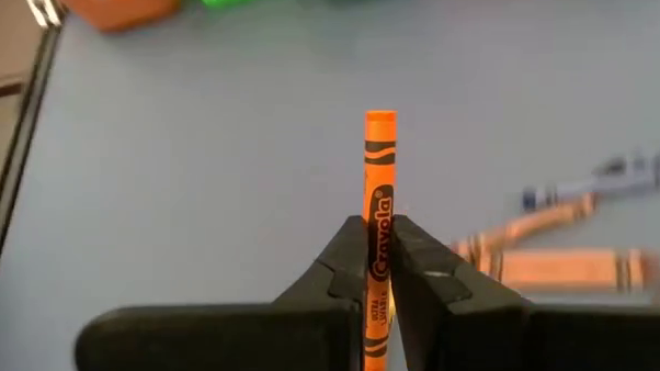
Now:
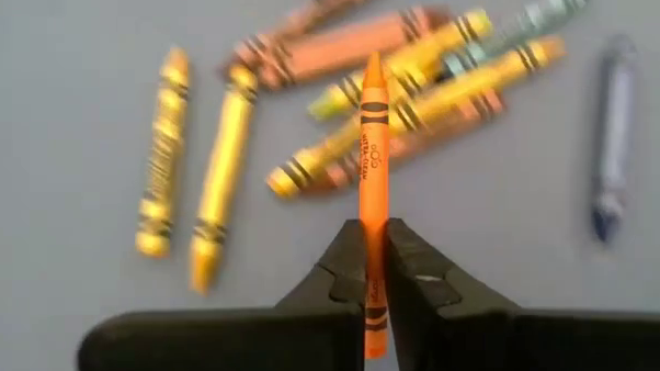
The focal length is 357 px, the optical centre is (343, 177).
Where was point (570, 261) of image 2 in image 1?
out of view
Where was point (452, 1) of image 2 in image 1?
out of view
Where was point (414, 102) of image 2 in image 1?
hidden
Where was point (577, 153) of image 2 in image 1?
out of view
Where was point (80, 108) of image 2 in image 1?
[317, 249]
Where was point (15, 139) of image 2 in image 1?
[265, 261]
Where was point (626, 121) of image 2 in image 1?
out of view
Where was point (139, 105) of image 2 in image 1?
hidden
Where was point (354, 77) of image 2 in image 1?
hidden
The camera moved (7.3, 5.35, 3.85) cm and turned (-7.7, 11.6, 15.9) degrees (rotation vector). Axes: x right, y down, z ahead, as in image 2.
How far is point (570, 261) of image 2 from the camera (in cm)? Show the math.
Match in image 1: out of view, so can't triangulate
Depth ≈ 13.0 cm
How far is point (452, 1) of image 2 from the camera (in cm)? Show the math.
Match in image 1: out of view, so can't triangulate
Depth ≈ 17.2 cm
